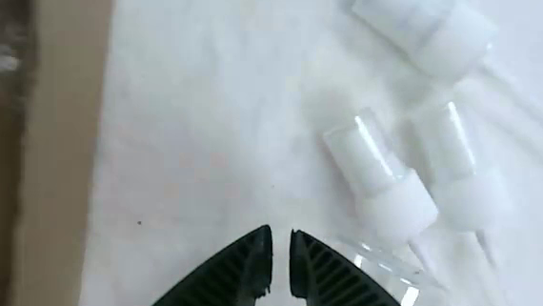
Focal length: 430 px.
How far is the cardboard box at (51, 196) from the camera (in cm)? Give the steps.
Real size ~ 2.2 cm
Edge pixels: (19, 194), (88, 200)
Size in pixels = sqrt((88 - 19)**2 + (200 - 194)**2) = 69 px
Depth = focal length * real size / size in pixels = 430 * 2.2 / 69 = 13.7 cm
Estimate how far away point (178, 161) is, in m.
0.150
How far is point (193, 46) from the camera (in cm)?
14.9
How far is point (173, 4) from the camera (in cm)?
14.8
